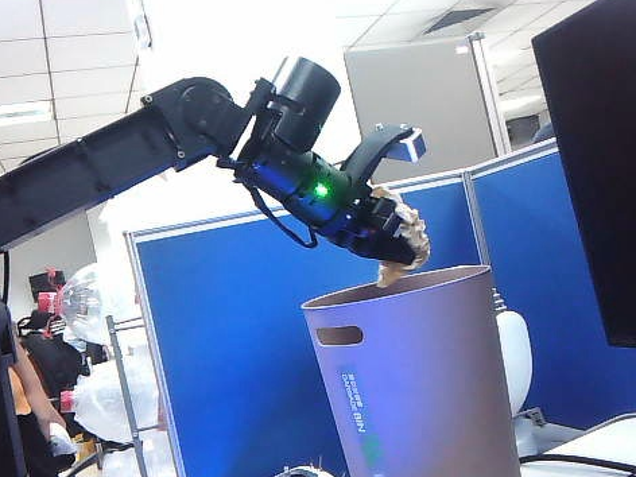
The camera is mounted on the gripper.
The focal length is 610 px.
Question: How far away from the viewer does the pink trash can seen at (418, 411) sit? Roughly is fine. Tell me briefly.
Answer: Maybe 0.55m.

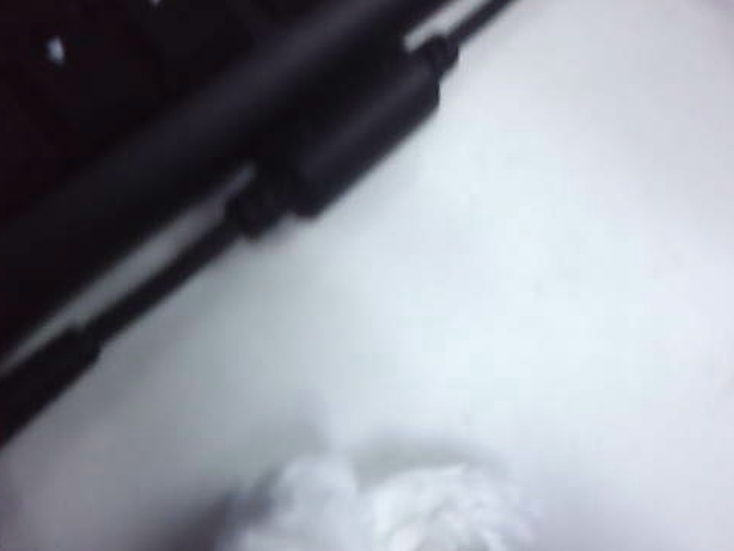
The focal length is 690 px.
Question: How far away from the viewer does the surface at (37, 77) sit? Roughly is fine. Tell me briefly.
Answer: Maybe 0.10m.

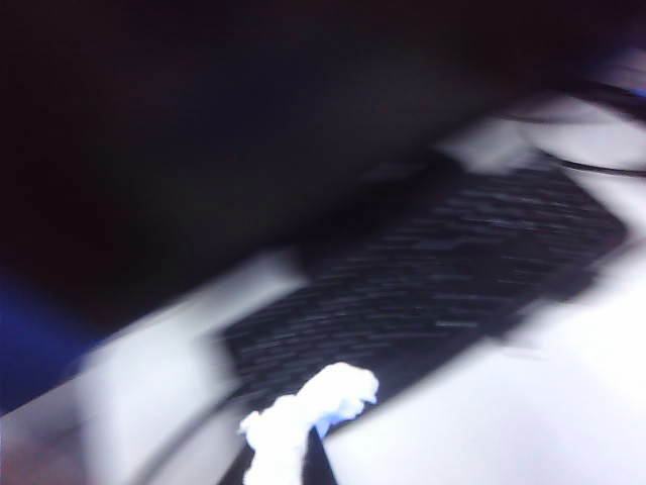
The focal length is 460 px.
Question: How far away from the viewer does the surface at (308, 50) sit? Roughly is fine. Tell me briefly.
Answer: Maybe 0.29m.

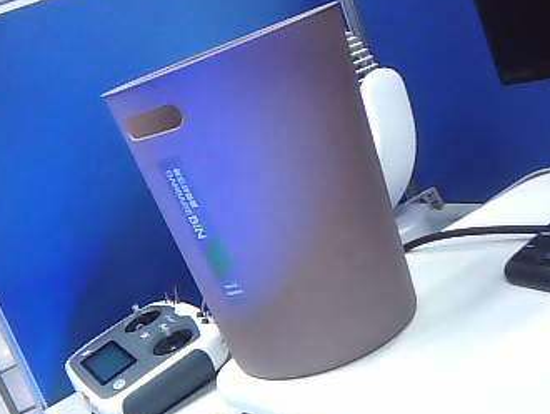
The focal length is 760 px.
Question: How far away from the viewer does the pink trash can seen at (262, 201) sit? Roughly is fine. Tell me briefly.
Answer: Maybe 0.54m.

